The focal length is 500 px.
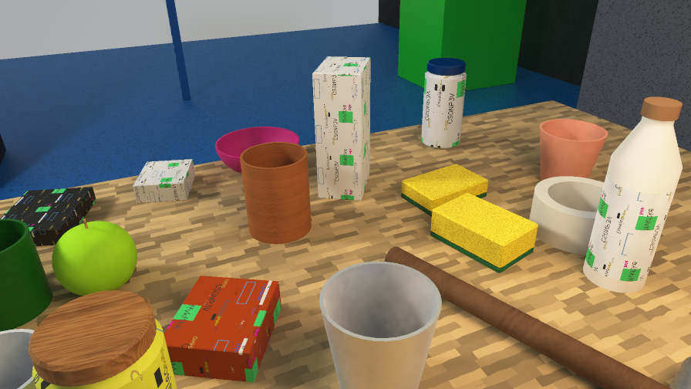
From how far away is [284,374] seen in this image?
1.413ft

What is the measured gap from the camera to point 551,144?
2.272ft

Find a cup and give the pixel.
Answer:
(379, 314)

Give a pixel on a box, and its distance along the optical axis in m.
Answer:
(52, 211), 0.641 m

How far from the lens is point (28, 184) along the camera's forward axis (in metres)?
2.122

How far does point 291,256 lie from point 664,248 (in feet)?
1.416

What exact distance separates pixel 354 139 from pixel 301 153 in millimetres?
80

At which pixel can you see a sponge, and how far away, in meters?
(442, 187), 0.674 meters

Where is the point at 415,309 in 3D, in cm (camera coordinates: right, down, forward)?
(5.7, 9.3, 40.9)

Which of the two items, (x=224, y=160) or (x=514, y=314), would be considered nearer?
(x=514, y=314)

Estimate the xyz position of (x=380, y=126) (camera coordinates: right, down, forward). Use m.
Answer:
(0.185, -0.360, 2.664)

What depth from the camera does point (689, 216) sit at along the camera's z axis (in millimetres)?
647

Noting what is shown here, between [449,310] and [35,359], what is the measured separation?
0.354 m

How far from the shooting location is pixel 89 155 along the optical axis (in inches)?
93.96

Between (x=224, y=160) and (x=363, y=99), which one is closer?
(x=363, y=99)

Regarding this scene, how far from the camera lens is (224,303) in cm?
46.1

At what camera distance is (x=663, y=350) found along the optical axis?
0.447 meters

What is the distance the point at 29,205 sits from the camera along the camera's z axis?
65.6cm

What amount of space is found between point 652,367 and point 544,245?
7.40 inches

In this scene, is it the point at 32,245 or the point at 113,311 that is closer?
the point at 113,311
